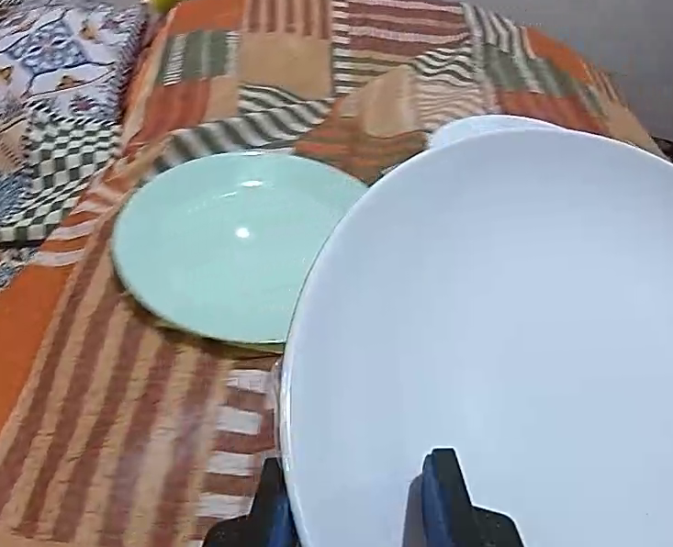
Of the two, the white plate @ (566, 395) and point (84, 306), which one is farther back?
point (84, 306)
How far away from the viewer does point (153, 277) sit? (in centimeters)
31.8
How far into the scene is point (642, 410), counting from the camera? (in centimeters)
14.1
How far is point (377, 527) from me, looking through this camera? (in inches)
4.1
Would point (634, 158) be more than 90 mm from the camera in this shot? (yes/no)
Yes
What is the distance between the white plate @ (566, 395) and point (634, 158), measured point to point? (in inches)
3.4
